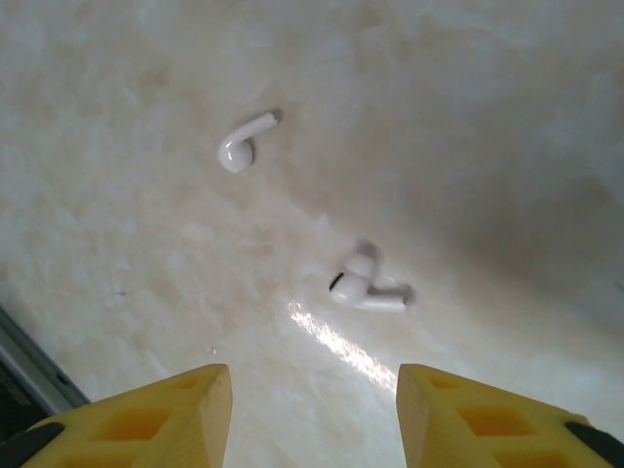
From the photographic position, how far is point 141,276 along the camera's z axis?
0.214 meters

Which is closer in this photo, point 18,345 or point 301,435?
point 301,435

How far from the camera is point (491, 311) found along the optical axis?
0.145 m

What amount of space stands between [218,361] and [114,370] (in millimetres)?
79

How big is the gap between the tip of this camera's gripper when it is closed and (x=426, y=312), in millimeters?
77

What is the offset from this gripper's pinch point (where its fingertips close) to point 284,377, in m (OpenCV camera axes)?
(-0.014, 0.031, 0.089)

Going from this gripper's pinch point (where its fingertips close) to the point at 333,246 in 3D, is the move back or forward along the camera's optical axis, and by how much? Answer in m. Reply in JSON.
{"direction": "forward", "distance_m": 0.075}

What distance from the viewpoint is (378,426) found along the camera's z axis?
0.166 metres

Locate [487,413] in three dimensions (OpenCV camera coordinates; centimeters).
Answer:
(3.3, 3.3, 7.1)

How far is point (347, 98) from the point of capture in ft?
0.529

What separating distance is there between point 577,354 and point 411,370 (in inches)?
3.52

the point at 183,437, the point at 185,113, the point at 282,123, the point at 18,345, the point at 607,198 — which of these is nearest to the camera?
the point at 183,437

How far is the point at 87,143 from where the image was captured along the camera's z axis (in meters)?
0.224

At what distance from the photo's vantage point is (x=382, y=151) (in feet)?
0.516

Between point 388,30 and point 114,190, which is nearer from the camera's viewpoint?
point 388,30

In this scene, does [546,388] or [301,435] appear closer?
[546,388]

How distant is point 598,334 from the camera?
13.2cm

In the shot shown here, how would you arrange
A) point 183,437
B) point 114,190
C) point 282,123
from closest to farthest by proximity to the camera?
point 183,437 → point 282,123 → point 114,190

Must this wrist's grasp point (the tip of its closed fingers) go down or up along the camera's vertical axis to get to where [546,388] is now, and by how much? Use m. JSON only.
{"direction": "down", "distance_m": 0.020}

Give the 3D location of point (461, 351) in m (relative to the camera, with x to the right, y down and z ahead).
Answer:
(0.059, 0.045, 0.150)

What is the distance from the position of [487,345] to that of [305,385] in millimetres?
82

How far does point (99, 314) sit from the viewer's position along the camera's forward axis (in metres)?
0.230

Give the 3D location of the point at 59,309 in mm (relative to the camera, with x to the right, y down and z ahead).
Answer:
(-162, 46, 244)

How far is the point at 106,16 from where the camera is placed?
211mm

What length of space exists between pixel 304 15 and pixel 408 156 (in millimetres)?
78

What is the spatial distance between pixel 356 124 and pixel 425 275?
0.069 metres

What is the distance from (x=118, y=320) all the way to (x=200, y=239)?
7.9 cm
